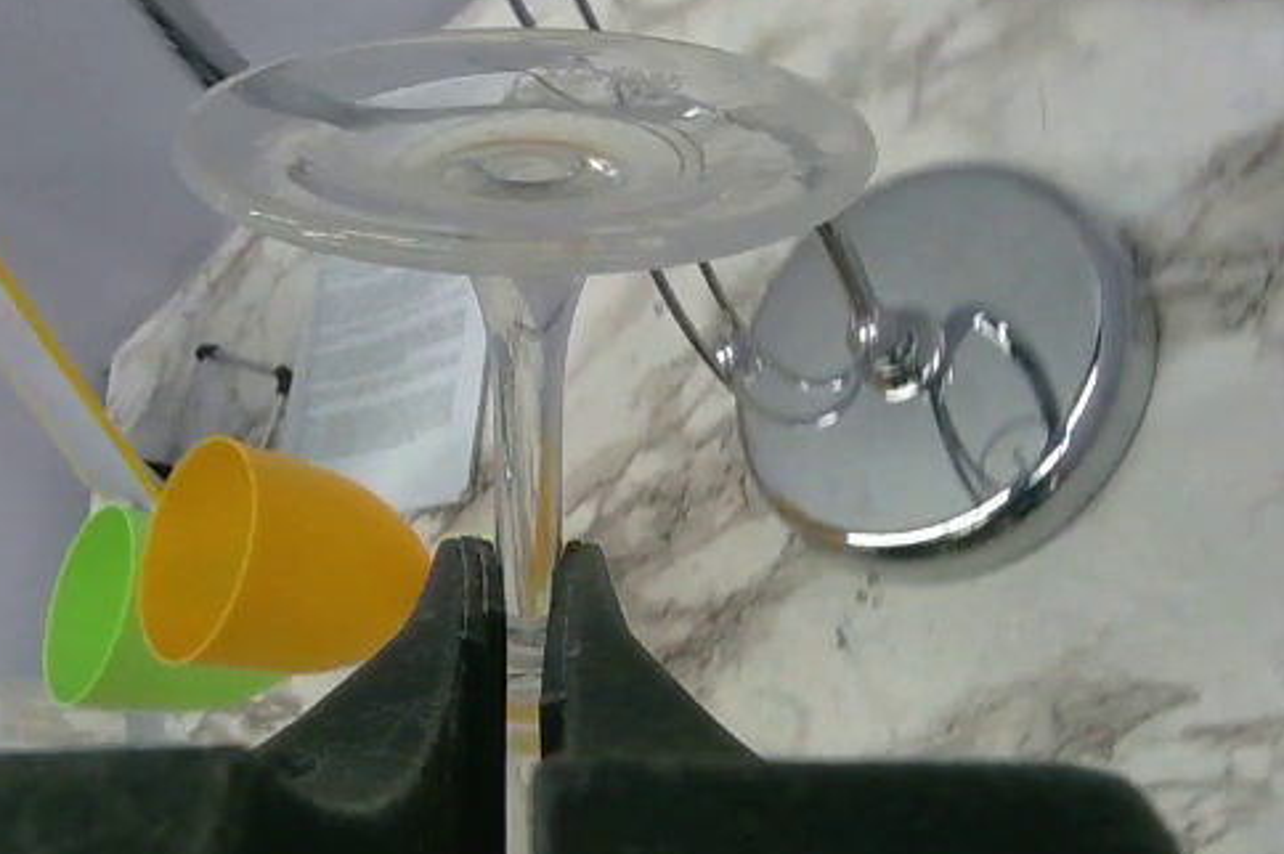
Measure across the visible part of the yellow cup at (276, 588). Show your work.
Physical size ≈ 7.2 cm
Endpoints: (252, 668), (314, 468)
Size in pixels = √((314 - 252)² + (668 - 468)²) = 209 px
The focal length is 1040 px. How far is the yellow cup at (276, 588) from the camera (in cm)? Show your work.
Depth = focal length · physical size / size in pixels = 1040 · 7.2 / 209 = 35.8 cm
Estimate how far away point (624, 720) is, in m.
0.083
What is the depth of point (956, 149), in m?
0.384
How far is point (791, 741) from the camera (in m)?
0.365
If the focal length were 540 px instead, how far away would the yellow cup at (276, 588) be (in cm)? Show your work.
Depth = focal length · physical size / size in pixels = 540 · 7.2 / 209 = 18.6 cm
